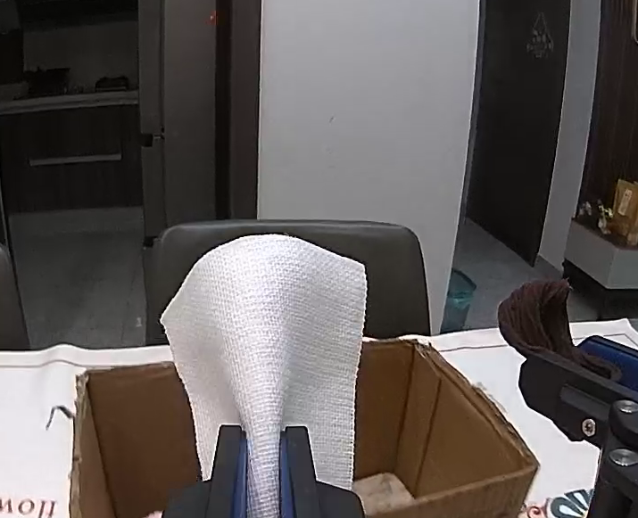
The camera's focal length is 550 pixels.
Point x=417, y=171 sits 1.50 m from the camera.
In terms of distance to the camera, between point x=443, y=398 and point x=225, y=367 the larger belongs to point x=443, y=398.
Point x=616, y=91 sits 2.36 m from the camera.
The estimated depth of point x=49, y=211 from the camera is 3.19 m.
